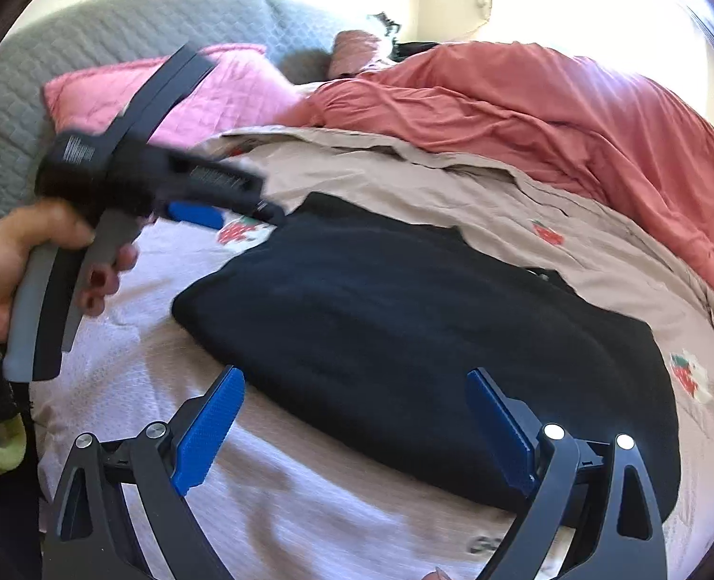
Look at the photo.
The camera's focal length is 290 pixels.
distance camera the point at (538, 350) 19.0 cm.
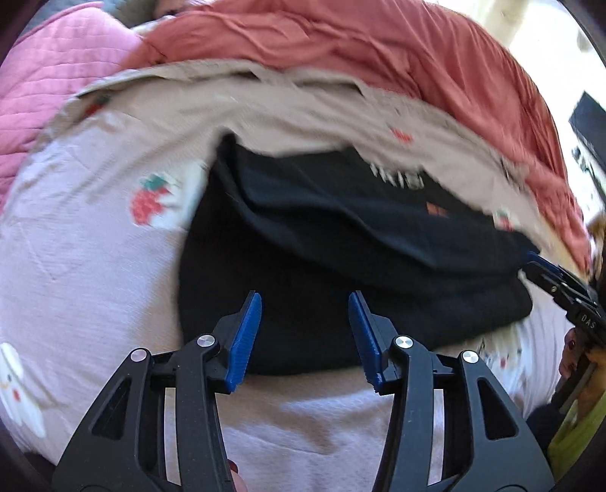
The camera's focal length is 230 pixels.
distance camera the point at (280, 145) 27.7 cm.
